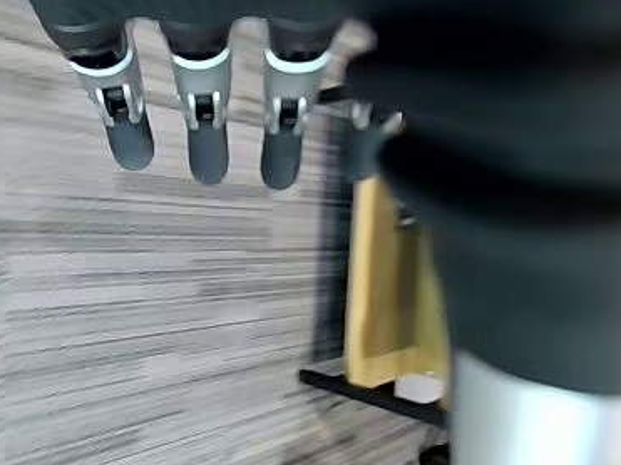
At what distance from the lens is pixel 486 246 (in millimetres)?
62

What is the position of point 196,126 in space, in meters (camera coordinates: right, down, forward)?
(-0.037, -0.034, 0.170)

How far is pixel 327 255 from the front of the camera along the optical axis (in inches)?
41.41

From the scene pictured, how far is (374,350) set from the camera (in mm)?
984

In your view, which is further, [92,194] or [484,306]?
[92,194]

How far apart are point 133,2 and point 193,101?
8.3 cm

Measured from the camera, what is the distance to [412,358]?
3.427 ft

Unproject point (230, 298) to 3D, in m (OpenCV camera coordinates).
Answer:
(-0.135, 0.113, 0.870)

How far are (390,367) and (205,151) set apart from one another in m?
0.889

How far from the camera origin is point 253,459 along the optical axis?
926mm

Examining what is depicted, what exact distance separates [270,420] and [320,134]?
1.798 ft

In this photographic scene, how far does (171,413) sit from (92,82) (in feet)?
2.488

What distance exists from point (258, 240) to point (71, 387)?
0.381m

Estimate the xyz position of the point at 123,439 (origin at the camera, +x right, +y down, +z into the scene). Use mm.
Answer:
(-271, 301, 735)

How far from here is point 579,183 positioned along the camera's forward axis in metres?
0.054

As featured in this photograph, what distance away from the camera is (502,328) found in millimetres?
88

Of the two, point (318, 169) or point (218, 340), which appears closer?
point (218, 340)

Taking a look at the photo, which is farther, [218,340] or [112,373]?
[218,340]

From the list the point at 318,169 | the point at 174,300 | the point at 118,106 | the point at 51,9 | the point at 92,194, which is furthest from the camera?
the point at 318,169

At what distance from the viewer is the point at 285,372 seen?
97.6 cm

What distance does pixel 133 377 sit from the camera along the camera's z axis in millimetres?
744

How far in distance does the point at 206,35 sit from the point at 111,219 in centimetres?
64.3

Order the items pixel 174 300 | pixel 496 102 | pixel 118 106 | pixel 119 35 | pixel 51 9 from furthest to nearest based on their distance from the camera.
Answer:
1. pixel 174 300
2. pixel 118 106
3. pixel 119 35
4. pixel 51 9
5. pixel 496 102
